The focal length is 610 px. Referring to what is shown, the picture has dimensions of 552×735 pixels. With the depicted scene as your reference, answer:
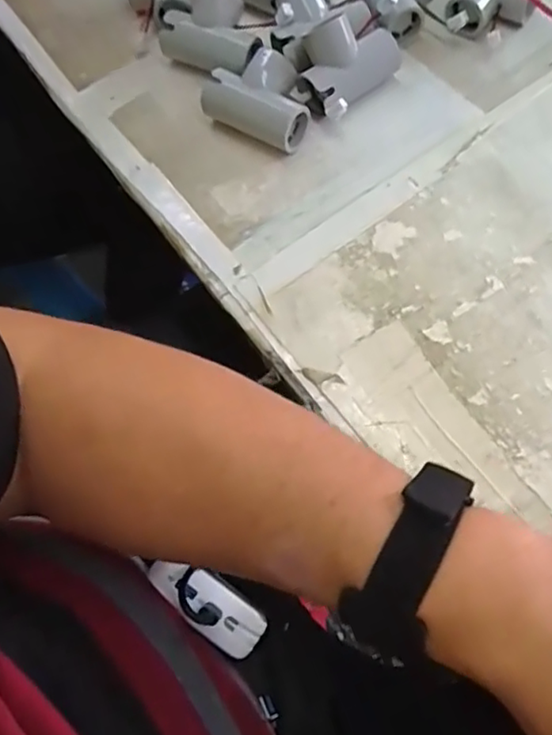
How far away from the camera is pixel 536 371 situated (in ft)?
1.165

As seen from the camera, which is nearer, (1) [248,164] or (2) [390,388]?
(2) [390,388]

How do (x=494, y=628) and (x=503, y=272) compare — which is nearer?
(x=494, y=628)

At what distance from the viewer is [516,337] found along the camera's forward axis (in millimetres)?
366

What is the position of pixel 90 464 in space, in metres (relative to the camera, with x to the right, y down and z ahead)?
(-0.069, 0.036, 0.238)

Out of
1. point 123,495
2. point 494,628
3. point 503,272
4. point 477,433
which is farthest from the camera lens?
point 503,272

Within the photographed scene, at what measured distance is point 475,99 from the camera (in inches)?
17.71

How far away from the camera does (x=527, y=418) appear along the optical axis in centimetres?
34.5

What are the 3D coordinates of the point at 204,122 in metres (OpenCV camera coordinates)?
(-0.052, -0.186, 0.468)

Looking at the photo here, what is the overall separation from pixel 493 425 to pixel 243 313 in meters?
0.172

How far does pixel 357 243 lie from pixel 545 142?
0.162 meters

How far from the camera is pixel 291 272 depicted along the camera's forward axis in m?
0.406

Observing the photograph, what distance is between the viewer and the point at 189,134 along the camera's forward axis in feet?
1.538

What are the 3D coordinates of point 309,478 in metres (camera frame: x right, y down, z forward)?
(0.014, 0.044, 0.241)

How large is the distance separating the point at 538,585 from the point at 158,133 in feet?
1.325

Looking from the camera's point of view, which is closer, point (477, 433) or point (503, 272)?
point (477, 433)

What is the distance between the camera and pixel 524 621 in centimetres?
21.5

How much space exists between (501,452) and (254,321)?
173mm

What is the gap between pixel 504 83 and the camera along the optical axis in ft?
1.484

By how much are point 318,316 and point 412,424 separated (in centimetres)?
9.3

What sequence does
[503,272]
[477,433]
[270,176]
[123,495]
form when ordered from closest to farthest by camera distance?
[123,495] → [477,433] → [503,272] → [270,176]

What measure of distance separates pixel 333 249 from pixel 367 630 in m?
0.245

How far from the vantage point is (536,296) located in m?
0.375
